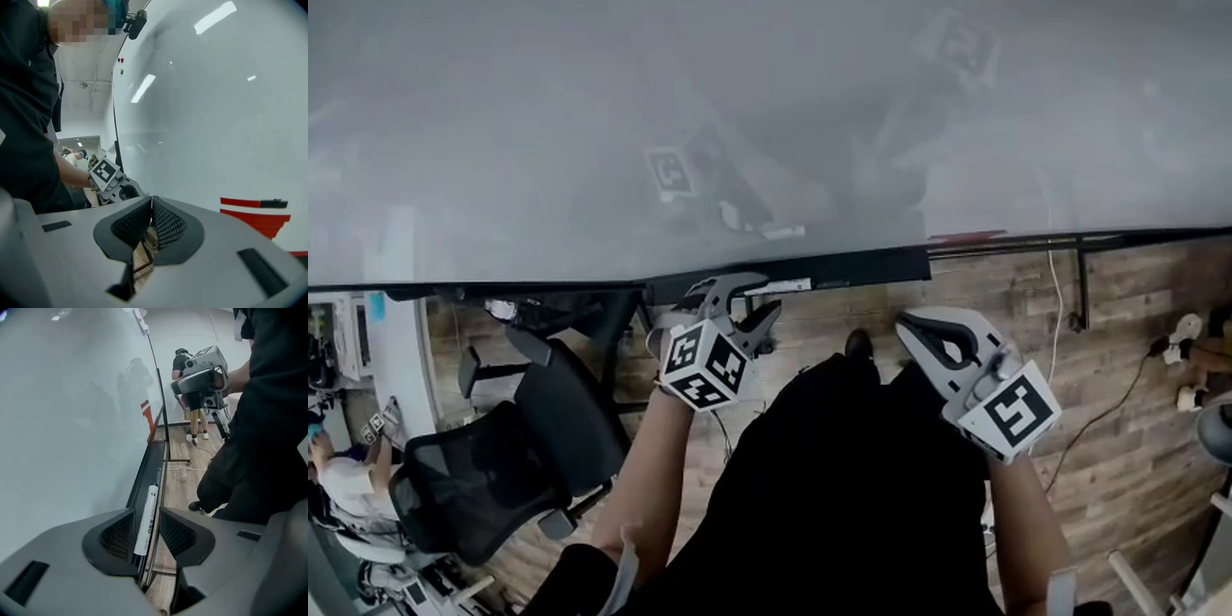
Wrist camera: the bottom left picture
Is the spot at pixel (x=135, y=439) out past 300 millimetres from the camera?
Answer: no
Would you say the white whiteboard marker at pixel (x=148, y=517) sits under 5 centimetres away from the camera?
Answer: no
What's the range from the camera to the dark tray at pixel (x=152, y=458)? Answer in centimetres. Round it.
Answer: Approximately 23 centimetres.
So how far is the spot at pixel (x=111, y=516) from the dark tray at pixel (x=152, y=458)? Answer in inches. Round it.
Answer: They're about 7 inches apart.
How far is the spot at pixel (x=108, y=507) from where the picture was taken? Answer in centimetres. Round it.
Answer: Roughly 10 centimetres.
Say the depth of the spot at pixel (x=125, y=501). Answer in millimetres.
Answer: Looks like 140 millimetres.
